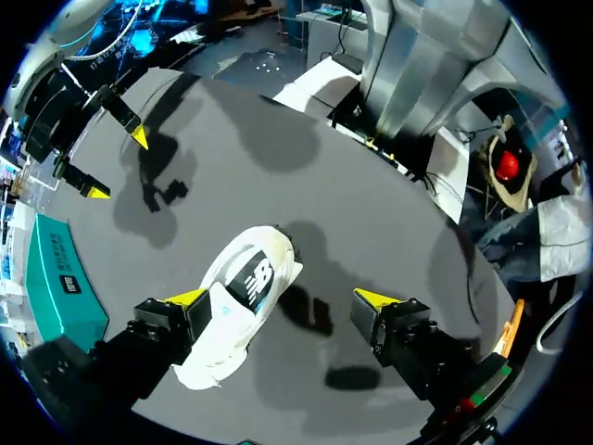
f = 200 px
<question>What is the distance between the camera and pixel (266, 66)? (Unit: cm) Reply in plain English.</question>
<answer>From where the picture was taken, pixel (266, 66) is about 143.3 centimeters away.</answer>
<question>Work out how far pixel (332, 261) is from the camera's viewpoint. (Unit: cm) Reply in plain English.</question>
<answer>Along the camera's viewing axis, pixel (332, 261) is 28.6 centimeters out.</answer>
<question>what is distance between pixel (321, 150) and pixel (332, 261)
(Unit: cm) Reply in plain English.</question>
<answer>The vector from pixel (321, 150) to pixel (332, 261) has a length of 19.1 centimeters.</answer>
